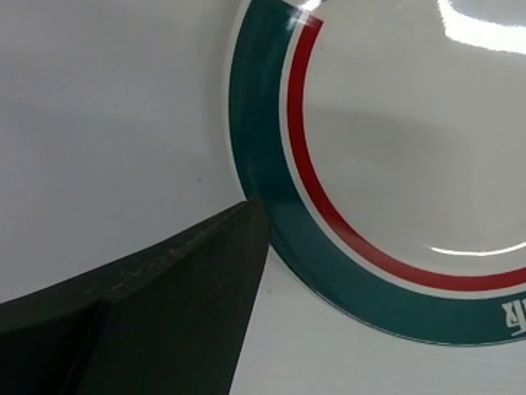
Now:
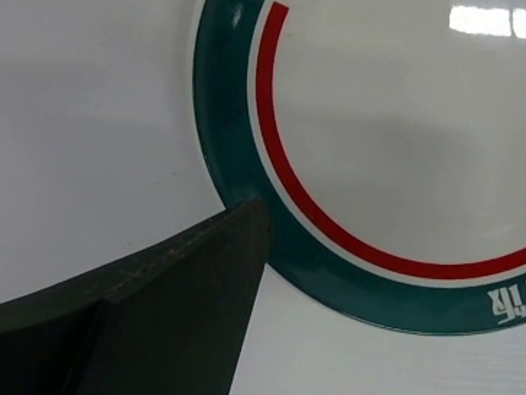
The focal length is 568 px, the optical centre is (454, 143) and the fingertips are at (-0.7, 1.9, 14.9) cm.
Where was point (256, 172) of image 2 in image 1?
[282, 177]
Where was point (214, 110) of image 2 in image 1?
[248, 117]
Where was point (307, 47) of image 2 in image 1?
[339, 59]
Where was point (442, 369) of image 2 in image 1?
[453, 379]
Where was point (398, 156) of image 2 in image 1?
[418, 167]
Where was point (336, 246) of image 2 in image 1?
[354, 253]
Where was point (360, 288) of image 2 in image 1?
[377, 296]
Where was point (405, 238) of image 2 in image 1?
[422, 247]
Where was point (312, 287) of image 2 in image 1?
[331, 293]
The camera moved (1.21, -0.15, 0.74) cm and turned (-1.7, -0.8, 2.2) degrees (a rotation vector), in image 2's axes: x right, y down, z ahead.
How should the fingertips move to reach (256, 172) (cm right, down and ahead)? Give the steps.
Match in image 1: (282, 177)
Lens distortion: small
Without the rotation = (282, 177) rotated by (1.7, 0.8, -2.2) degrees = (292, 166)
Parallax in x = 292 − 256 = 36 px
Pixels from centre = 292 − 454 = -162 px
Depth = (focal length × move right − pixels from centre × move ahead) / parallax = (568 × 1.21 − (-162) × 0.74) / 36 = (687.28 − (-119.88)) / 36 = 807.16 / 36 = 22.4 cm
Right of the camera = (x − centre x) × depth / focal length = (256 − 454) × 22.4 / 568 = -7.8 cm
Down from the camera = (y − centre y) × depth / focal length = (172 − 143) × 22.4 / 568 = 1.1 cm
Offset = (right, down, depth) − fingertips = (-7.8, 1.1, 22.4) − (-0.7, 1.9, 14.9) = (-7.1, -0.8, 7.5) cm
Between the fingers? no
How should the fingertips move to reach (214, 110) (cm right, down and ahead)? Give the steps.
Match in image 1: (248, 117)
Lens distortion: small
Without the rotation = (248, 117) rotated by (1.7, 0.8, -2.2) degrees = (255, 108)
Parallax in x = 255 − 214 = 41 px
Pixels from centre = 255 − 454 = -199 px
Depth = (focal length × move right − pixels from centre × move ahead) / parallax = (568 × 1.21 − (-199) × 0.74) / 41 = (687.28 − (-147.26)) / 41 = 834.54 / 41 = 20.4 cm
Right of the camera = (x − centre x) × depth / focal length = (214 − 454) × 20.4 / 568 = -8.6 cm
Down from the camera = (y − centre y) × depth / focal length = (110 − 143) × 20.4 / 568 = -1.2 cm
Offset = (right, down, depth) − fingertips = (-8.6, -1.2, 20.4) − (-0.7, 1.9, 14.9) = (-7.9, -3.1, 5.5) cm
Between the fingers? no
